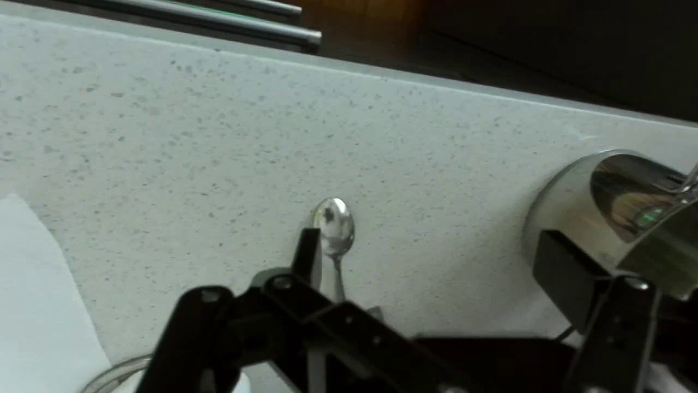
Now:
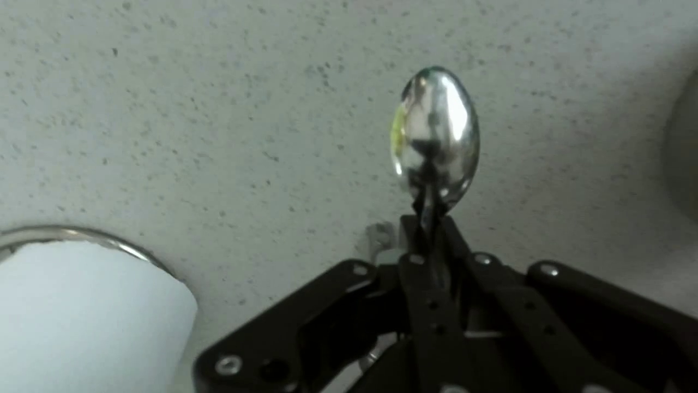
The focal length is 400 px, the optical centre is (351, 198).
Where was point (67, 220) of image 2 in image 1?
hidden
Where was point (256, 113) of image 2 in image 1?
hidden
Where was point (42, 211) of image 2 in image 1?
[146, 347]
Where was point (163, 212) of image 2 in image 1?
hidden
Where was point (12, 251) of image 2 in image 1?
[120, 381]
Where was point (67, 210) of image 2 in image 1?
hidden
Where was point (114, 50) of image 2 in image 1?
[221, 246]
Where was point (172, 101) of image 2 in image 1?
[251, 266]
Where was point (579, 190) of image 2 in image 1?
[482, 267]
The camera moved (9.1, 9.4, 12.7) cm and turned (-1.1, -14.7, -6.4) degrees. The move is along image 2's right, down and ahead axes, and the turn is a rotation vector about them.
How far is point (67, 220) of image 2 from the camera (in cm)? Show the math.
Same point in image 1: hidden, so can't triangulate
Depth: about 24.1 cm
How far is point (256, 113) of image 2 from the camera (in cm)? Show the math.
Same point in image 1: hidden, so can't triangulate
Depth: about 21.2 cm
